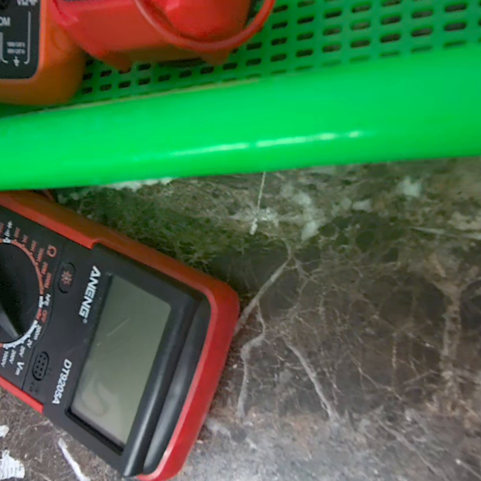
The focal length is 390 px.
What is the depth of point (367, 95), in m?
0.067
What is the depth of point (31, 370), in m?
0.181
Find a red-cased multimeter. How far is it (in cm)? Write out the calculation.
Position in the image: (99, 329)
Edge pixels: (39, 411), (123, 235)
Size in the image = √((123 − 39)² + (411 − 235)²) = 195 px
True size ≈ 8.6 cm
Distance from the camera = focal length × true size ÷ size in the image = 390 × 8.6 ÷ 195 = 17.2 cm
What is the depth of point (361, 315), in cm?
16.3
